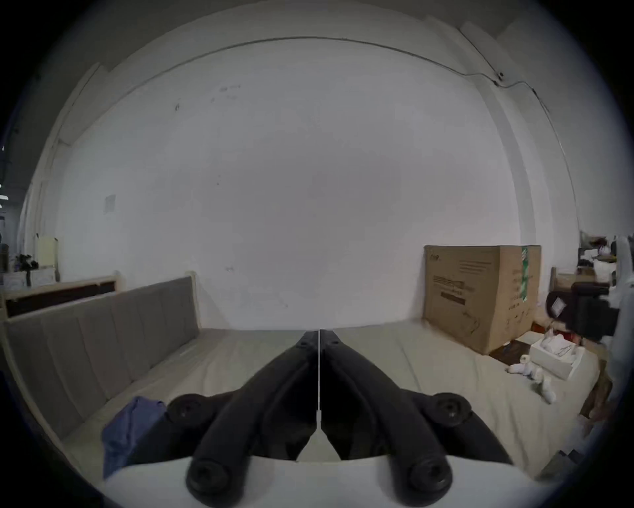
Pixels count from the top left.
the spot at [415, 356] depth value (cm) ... 68
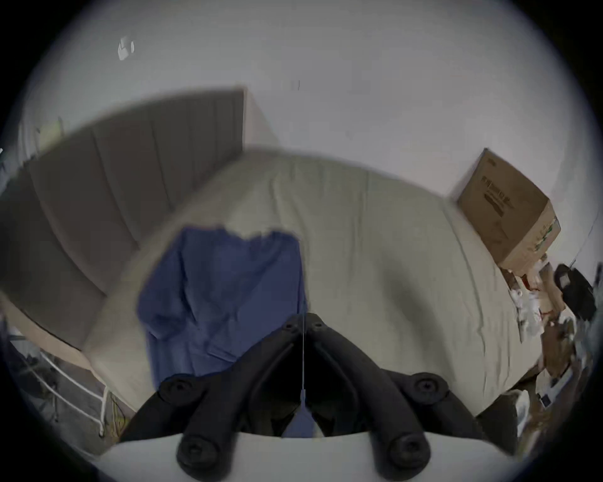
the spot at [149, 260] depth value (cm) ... 29
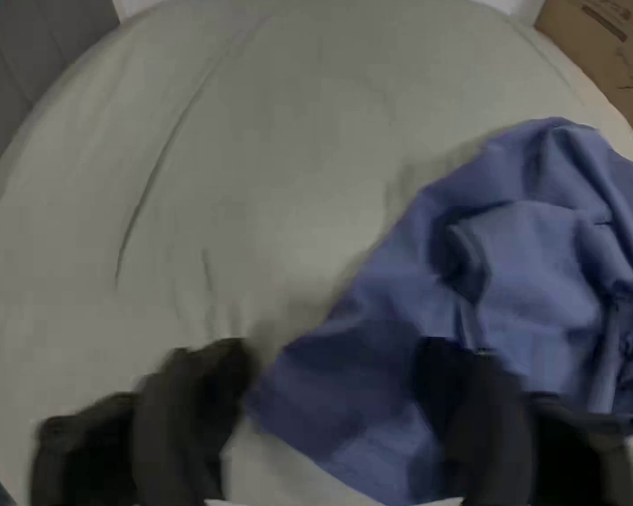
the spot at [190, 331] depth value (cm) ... 10
